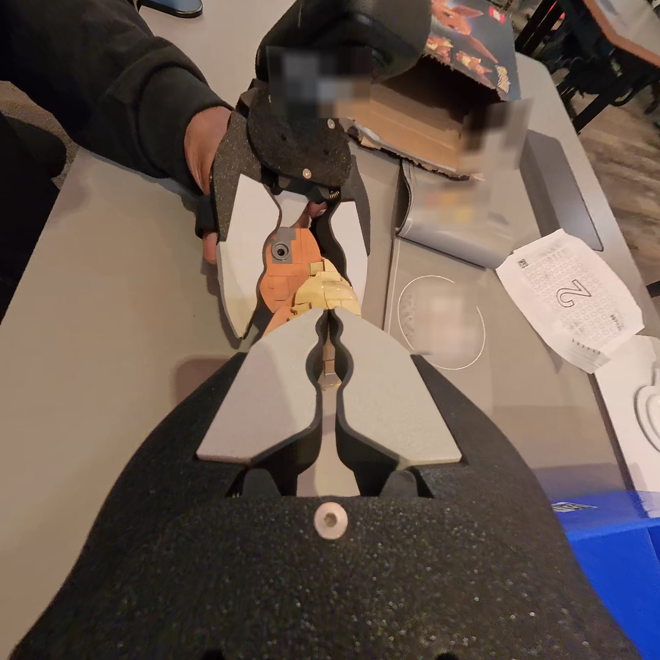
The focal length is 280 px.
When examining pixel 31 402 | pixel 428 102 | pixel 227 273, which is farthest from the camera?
pixel 428 102

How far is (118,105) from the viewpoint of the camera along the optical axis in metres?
0.213

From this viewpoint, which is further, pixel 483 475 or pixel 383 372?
pixel 383 372

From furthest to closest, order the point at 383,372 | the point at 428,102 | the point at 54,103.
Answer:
the point at 428,102
the point at 54,103
the point at 383,372

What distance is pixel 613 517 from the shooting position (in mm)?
176

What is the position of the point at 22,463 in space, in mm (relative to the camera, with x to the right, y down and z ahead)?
(-193, 84, 174)

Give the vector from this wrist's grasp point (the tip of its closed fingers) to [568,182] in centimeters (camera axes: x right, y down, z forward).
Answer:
(41.5, -24.8, 33.8)

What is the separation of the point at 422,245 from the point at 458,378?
15.8cm

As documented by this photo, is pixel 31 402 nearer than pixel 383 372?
No

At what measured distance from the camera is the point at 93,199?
245 mm

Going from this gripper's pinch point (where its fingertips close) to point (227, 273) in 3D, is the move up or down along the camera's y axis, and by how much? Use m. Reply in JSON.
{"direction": "up", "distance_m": 0.022}

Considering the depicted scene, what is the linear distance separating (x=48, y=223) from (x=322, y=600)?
1.059ft

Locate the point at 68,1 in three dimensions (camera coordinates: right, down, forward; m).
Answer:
(-0.195, -0.245, 0.207)

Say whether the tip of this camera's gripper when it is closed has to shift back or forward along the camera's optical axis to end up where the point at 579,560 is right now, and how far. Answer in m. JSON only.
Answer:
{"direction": "forward", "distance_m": 0.105}

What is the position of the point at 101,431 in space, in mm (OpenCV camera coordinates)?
(-157, 70, 191)

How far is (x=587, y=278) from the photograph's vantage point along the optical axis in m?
0.361

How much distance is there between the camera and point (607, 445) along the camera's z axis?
0.307 metres

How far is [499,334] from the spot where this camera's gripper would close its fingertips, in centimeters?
26.2

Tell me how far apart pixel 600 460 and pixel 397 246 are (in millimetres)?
317

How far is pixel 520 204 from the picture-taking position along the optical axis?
42.0 centimetres

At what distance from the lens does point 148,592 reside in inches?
1.62

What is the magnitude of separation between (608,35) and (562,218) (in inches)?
80.01

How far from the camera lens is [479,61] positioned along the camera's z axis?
37.7 centimetres

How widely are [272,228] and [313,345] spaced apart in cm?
9.8

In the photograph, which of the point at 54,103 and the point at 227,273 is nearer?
the point at 227,273

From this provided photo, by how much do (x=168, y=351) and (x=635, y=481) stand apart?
48.2 cm

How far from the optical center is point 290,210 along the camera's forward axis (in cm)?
19.8
